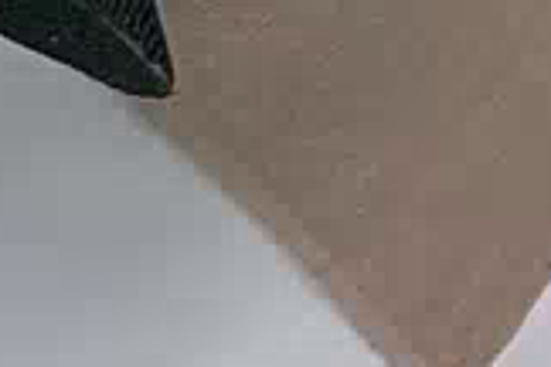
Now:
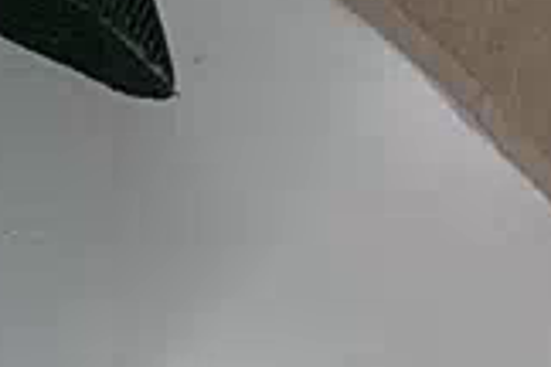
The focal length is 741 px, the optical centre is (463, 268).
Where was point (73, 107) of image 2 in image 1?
out of view
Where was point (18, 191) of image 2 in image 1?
out of view
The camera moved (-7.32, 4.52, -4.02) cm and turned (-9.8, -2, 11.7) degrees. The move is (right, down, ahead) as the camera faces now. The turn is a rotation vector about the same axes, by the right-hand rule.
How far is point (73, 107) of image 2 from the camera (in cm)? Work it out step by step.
In image 1: out of view, so can't triangulate
Depth: about 27.8 cm
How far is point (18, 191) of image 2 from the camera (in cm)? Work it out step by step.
In image 1: out of view, so can't triangulate
Depth: about 27.1 cm
